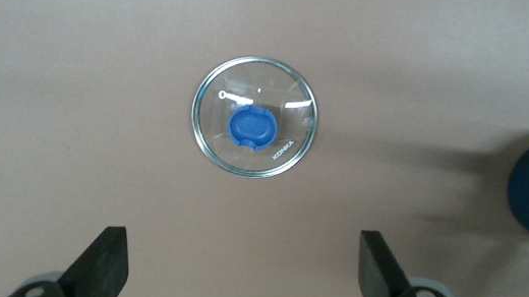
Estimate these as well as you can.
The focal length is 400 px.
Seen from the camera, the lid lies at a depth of 493mm.
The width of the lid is 173mm.
